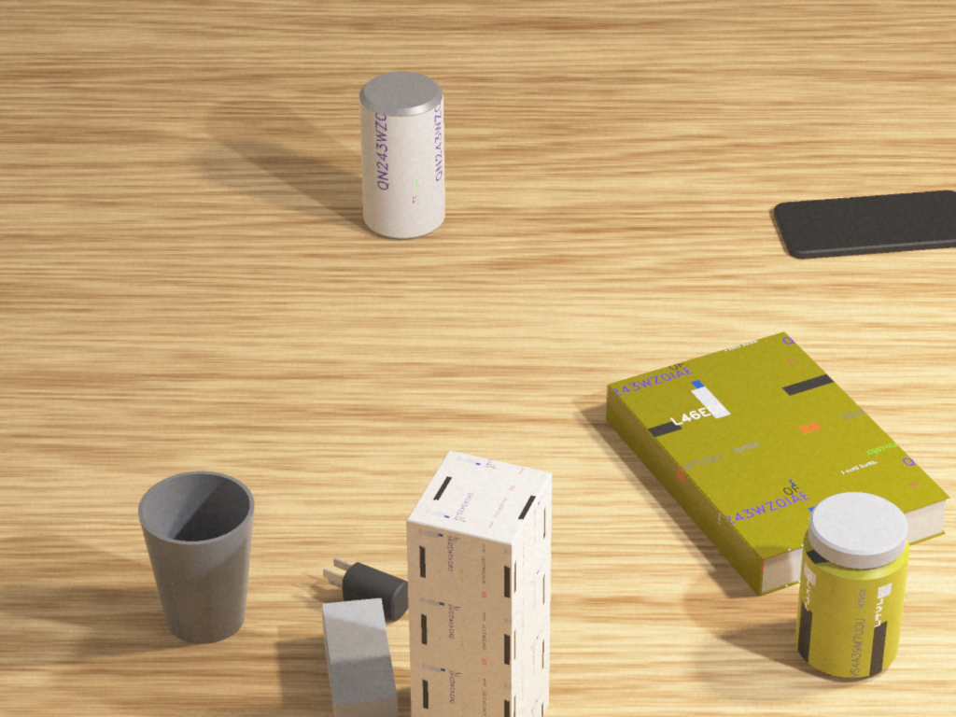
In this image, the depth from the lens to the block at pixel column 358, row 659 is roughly 5.7 feet.
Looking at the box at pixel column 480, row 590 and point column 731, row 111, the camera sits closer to the box at pixel column 480, row 590.
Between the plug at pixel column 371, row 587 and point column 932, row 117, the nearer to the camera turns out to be the plug at pixel column 371, row 587.
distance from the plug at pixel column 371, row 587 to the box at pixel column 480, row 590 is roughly 0.7 feet
